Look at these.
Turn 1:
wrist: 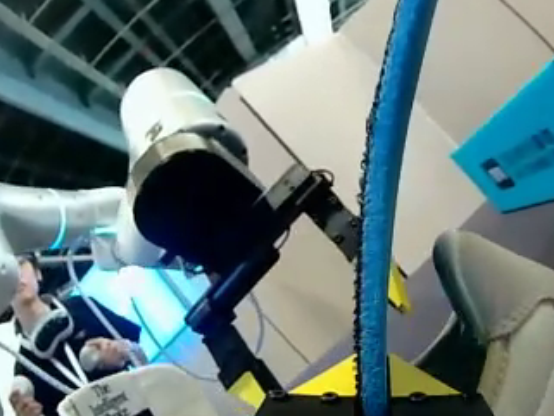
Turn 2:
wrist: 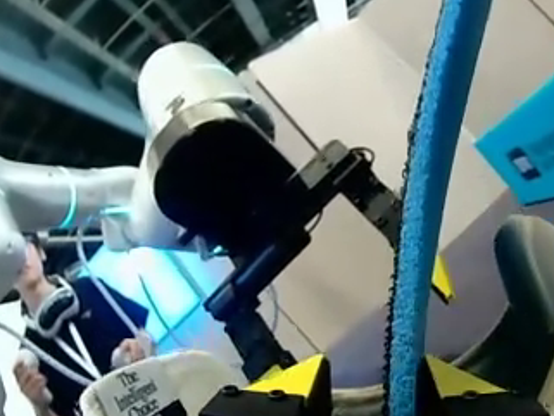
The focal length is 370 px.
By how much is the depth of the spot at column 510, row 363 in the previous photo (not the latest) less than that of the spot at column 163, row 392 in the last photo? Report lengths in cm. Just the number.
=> 4.9
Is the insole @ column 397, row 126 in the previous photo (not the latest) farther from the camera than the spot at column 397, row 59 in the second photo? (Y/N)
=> N
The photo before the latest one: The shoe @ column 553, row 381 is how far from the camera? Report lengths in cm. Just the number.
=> 7.3
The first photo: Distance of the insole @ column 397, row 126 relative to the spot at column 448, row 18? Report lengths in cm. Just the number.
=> 203.6
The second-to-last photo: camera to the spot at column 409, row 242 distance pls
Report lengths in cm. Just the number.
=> 151.1
